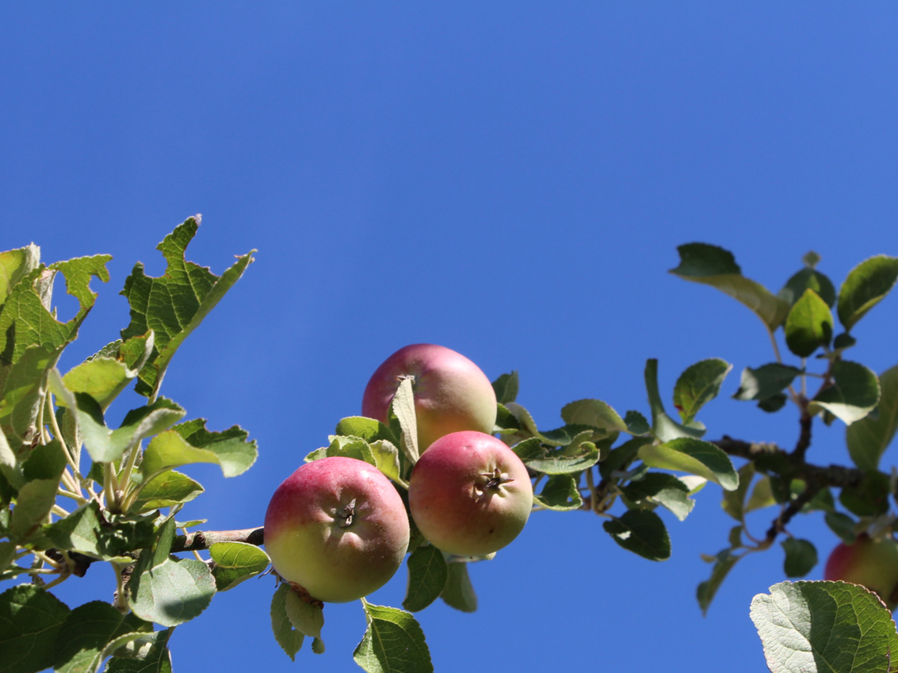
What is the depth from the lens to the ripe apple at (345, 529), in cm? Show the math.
Edge pixels: (336, 456), (336, 603)
Physical size across the line of sight: about 6.0 cm
Size in pixels = 603 - 456 = 147 px
Focal length: about 1960 px
Distance = focal length * physical size / size in pixels = 1960 * 6.0 / 147 = 80.0 cm
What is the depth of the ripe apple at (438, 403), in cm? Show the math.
Edge pixels: (362, 403), (496, 403)
Physical size across the line of sight: about 6.2 cm
Size in pixels = 496 - 362 = 134 px
Distance = focal length * physical size / size in pixels = 1960 * 6.2 / 134 = 90.7 cm
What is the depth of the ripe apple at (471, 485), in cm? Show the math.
Edge pixels: (470, 431), (470, 556)
Physical size across the line of sight: about 5.4 cm
Size in pixels = 556 - 431 = 125 px
Distance = focal length * physical size / size in pixels = 1960 * 5.4 / 125 = 84.7 cm
